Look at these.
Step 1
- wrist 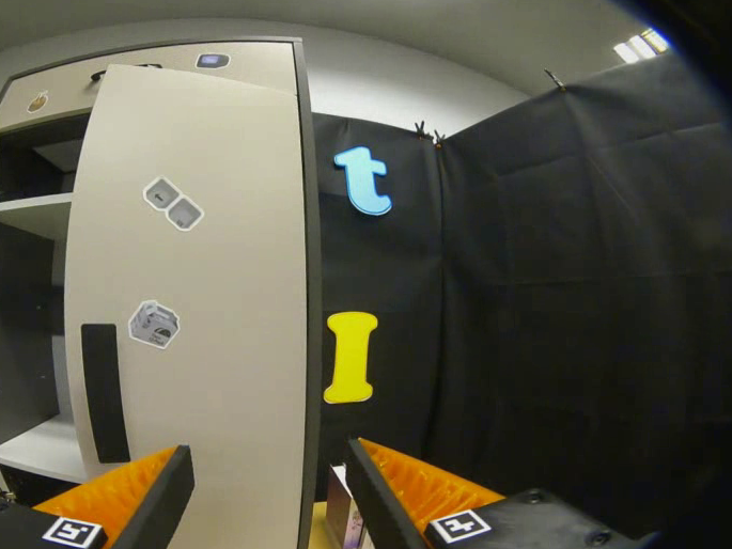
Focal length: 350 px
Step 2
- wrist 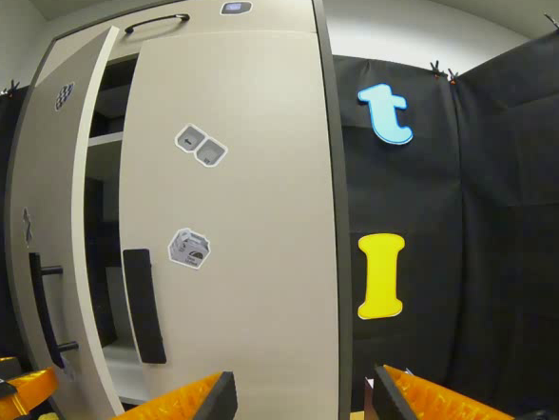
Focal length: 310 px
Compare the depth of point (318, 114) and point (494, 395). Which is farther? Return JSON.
{"answer": "point (494, 395)"}
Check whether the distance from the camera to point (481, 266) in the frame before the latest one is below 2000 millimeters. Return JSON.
{"answer": true}
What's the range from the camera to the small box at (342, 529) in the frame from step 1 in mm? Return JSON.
{"answer_mm": 531}
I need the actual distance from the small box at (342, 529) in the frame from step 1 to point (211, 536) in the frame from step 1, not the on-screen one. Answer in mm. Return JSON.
{"answer_mm": 346}
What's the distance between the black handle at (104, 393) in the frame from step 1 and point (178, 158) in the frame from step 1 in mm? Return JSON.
{"answer_mm": 301}
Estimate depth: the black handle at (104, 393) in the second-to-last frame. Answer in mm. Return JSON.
{"answer_mm": 241}
